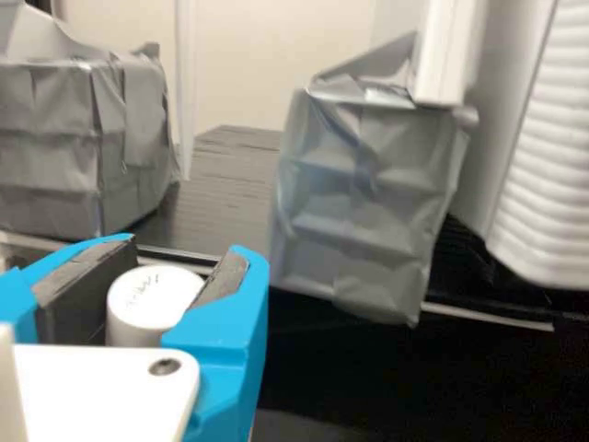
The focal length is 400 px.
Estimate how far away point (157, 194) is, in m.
0.33
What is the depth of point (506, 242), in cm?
19.6
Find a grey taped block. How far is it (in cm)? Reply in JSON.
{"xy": [368, 212], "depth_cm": 20.4}
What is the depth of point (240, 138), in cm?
63.2
